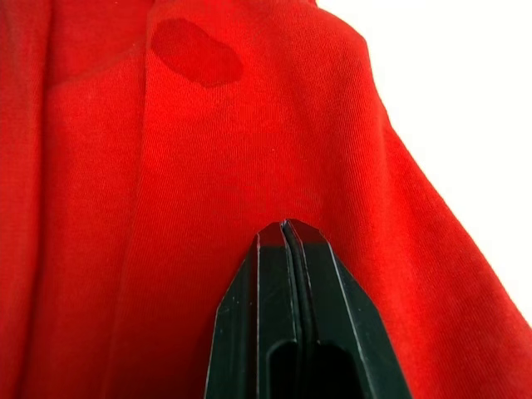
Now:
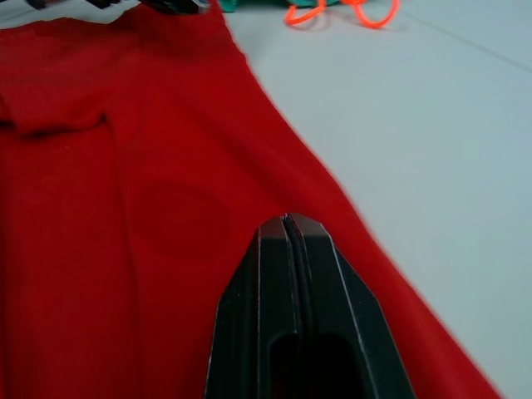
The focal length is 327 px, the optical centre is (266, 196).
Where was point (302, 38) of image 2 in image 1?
out of view
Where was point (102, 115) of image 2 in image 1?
out of view
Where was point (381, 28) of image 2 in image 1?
out of view
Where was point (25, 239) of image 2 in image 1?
[69, 48]
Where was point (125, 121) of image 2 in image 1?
out of view
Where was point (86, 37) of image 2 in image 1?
out of view
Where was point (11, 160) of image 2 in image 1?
out of view
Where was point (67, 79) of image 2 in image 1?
out of view
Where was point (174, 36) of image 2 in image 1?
out of view
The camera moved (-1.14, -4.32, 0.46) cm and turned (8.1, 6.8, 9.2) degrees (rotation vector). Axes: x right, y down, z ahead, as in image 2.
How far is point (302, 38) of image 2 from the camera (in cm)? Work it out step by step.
In image 1: out of view, so can't triangulate
Estimated depth ~ 29.4 cm
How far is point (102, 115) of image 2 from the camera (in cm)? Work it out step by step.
In image 1: out of view, so can't triangulate
Estimated depth ~ 18.2 cm
